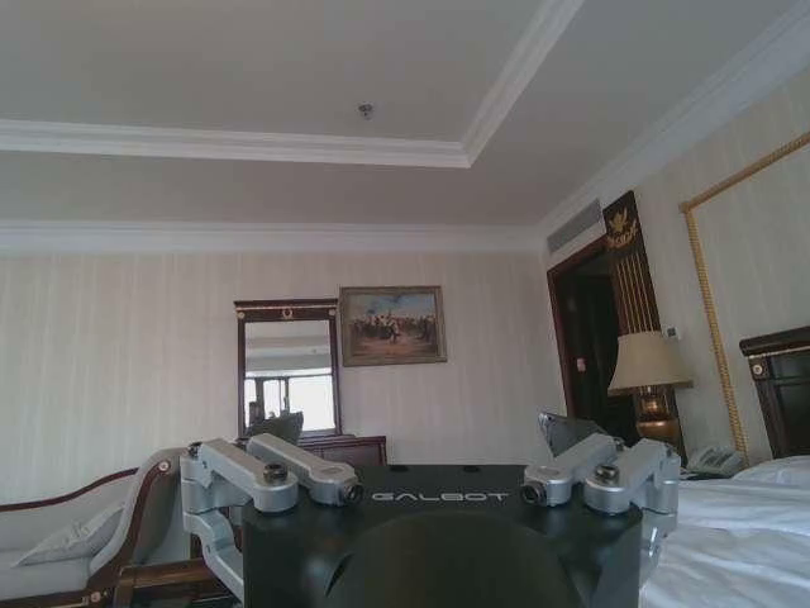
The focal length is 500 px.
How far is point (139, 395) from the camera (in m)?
3.265
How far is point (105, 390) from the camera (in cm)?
322.8
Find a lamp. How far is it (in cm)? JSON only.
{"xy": [648, 365], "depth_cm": 260.3}
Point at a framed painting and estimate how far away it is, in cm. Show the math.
Position in the image: (391, 323)
Edge pixels: (341, 327), (442, 322)
Size in the image = sqrt((442 - 341)^2 + (327 - 322)^2) = 101 px
Real size ≈ 78.3 cm
Distance from the camera = focal length * real size / size in the image = 500 * 78.3 / 101 = 387.6 cm
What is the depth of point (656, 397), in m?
2.685
